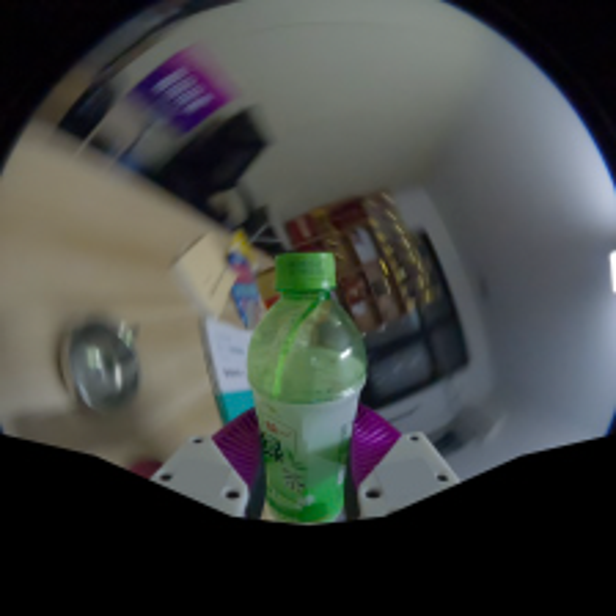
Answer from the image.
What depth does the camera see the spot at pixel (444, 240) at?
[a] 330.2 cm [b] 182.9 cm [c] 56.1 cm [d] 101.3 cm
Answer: [a] 330.2 cm
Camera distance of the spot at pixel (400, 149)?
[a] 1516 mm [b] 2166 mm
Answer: [b] 2166 mm
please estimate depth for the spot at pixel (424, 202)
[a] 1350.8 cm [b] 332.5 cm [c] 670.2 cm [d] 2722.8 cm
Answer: [b] 332.5 cm
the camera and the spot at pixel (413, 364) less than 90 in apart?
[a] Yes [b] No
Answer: [b] No
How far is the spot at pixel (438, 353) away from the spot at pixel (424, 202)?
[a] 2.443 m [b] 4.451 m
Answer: [a] 2.443 m
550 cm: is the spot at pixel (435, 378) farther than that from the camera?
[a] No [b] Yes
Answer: [a] No
